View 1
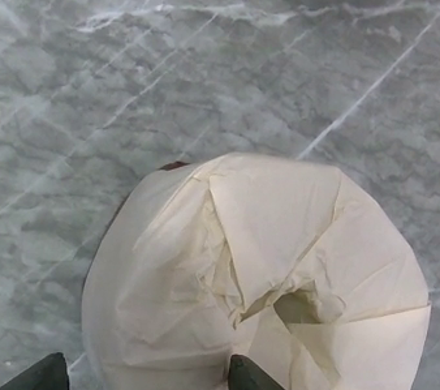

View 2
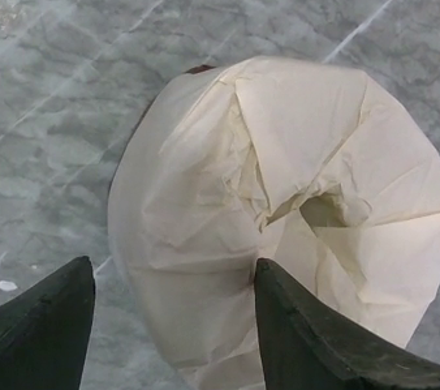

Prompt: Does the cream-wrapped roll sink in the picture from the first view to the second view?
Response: No

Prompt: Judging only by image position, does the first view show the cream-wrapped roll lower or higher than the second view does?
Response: Lower

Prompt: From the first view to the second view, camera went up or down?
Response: Down

